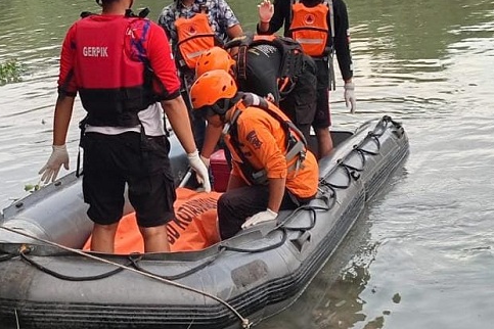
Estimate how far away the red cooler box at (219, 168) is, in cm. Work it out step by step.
Endpoints: (215, 151), (224, 191)
Physical size ≈ 27.7 cm
Size in the image = sqrt((224 - 215)^2 + (191 - 151)^2) = 41 px
Focal length ≈ 770 px
Distance = focal length * physical size / size in the image = 770 * 27.7 / 41 = 520.2 cm
